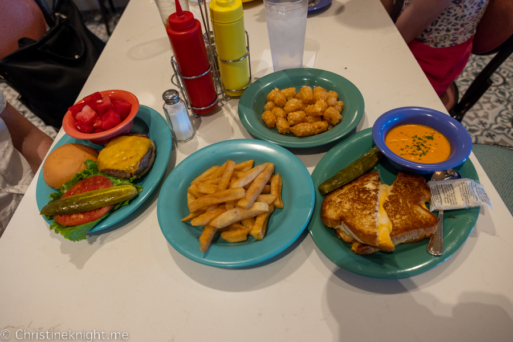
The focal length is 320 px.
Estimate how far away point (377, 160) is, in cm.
48.3
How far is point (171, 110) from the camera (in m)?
0.529
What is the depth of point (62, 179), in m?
0.493
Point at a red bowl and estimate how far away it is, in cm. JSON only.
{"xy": [109, 132], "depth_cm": 50.2}
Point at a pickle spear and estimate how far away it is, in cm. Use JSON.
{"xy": [89, 200], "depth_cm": 45.7}
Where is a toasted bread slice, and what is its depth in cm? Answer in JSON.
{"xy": [406, 212], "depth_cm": 41.7}
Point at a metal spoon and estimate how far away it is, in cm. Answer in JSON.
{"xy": [439, 232], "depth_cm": 40.6}
